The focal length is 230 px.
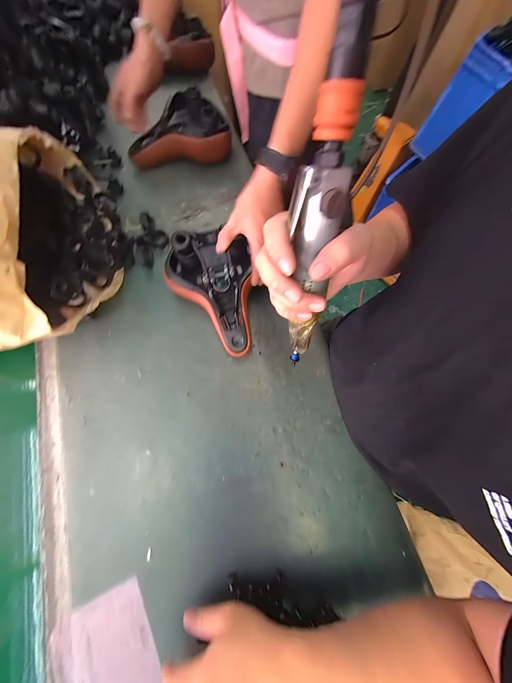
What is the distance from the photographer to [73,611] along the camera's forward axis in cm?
31.8

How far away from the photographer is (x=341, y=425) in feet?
1.29

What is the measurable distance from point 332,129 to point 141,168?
60.0 cm

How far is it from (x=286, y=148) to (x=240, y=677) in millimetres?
604

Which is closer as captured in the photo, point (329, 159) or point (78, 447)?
point (329, 159)

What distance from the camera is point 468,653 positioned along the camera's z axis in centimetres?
23.4

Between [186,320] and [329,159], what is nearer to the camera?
[329,159]

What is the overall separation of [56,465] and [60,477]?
0.067 ft

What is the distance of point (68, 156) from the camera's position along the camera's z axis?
0.45 metres

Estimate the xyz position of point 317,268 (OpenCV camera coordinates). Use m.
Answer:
(0.051, -0.060, 0.188)

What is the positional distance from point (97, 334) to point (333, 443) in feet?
1.59

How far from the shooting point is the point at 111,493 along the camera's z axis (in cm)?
36.3

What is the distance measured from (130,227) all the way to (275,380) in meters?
0.48

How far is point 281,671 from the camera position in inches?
9.09

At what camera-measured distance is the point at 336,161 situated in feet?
0.53

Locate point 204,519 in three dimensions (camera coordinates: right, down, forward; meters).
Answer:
(-0.081, 0.278, 0.355)

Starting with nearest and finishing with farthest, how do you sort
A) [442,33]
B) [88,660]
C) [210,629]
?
[210,629] < [88,660] < [442,33]

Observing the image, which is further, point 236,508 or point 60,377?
point 60,377

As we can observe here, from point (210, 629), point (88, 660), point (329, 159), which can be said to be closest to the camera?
point (329, 159)

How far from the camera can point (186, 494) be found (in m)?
0.36

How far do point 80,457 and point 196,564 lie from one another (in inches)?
9.77

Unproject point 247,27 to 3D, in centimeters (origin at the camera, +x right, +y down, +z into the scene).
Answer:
(-1.4, -55.7, 40.3)

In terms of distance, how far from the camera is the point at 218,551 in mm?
342
